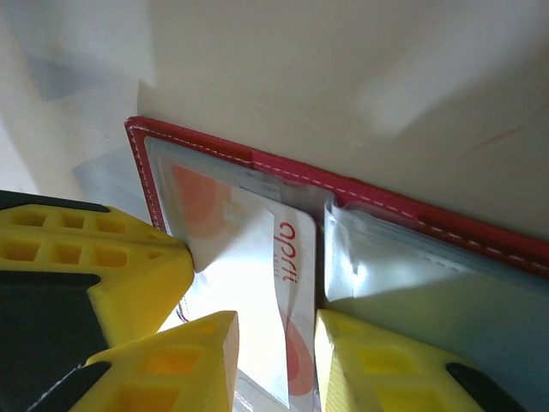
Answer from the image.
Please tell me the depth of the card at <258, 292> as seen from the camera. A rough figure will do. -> 11 cm.
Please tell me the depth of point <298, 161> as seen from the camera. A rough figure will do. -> 8 cm.
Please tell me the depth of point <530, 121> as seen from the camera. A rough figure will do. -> 5 cm.
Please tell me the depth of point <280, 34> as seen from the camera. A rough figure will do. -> 6 cm.
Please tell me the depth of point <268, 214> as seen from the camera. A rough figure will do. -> 9 cm.
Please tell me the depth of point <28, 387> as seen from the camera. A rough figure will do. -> 10 cm.
